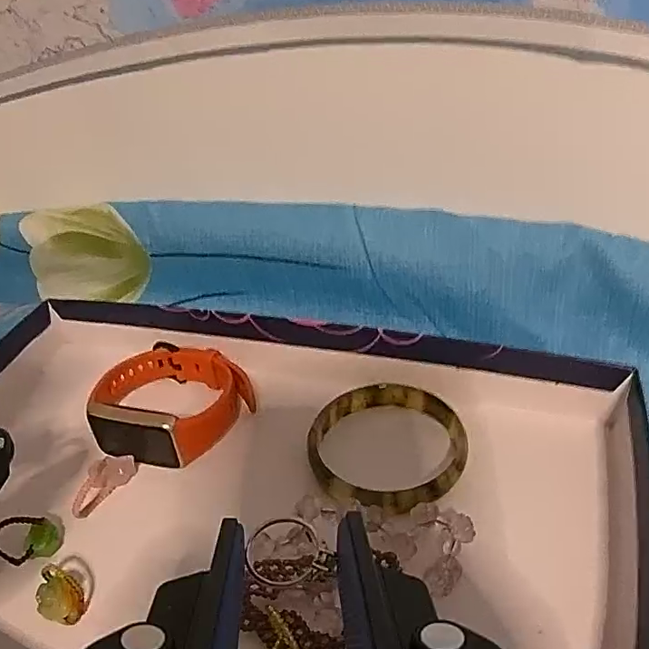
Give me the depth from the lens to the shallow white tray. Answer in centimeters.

19.0 cm.

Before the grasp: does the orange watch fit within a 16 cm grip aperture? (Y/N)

Y.

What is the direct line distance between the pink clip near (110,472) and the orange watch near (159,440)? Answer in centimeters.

2.5 cm.

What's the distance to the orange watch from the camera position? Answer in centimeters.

21.2 cm.

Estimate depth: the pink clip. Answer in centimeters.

21.3 cm.

